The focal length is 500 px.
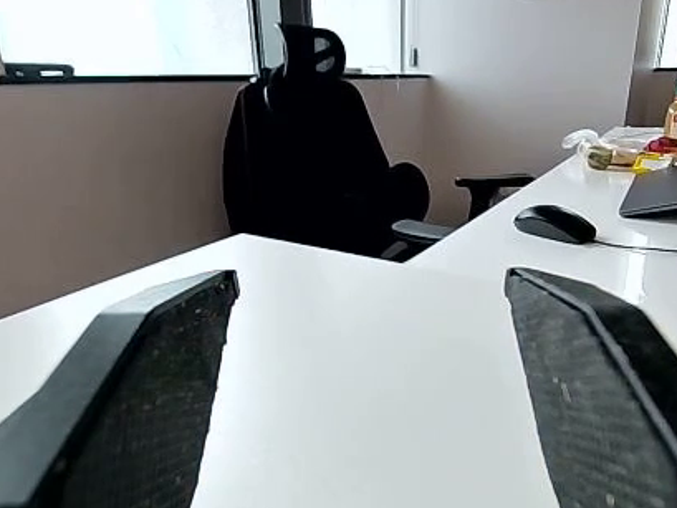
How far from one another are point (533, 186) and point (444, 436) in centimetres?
73.4

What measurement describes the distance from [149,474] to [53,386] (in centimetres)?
1.7

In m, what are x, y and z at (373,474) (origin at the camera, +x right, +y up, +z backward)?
(0.019, -0.115, -0.264)

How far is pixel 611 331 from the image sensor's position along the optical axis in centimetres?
6.6

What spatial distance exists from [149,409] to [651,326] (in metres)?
0.069

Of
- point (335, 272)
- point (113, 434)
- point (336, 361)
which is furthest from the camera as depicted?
point (335, 272)

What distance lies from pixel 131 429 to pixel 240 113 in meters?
1.208

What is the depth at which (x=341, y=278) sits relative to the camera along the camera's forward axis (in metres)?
0.525

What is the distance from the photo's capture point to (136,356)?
0.066 meters

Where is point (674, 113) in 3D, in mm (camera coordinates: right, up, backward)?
(708, 297, -1031)

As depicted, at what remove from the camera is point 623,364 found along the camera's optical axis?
0.202ft

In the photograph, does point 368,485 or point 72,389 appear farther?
point 368,485

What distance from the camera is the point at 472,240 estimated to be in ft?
2.078

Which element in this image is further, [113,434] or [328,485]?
[328,485]

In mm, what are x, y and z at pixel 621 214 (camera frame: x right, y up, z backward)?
(409, 57, -710)

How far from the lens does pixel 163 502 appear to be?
71 millimetres

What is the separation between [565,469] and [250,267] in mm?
508

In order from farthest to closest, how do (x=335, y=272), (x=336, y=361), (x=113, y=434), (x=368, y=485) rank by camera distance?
(x=335, y=272) → (x=336, y=361) → (x=368, y=485) → (x=113, y=434)

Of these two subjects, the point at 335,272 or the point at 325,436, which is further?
the point at 335,272

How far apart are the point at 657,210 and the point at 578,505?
742 mm

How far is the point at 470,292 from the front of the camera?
48.4 centimetres

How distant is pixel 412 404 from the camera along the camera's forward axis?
0.319 m

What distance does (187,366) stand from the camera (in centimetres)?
8.0
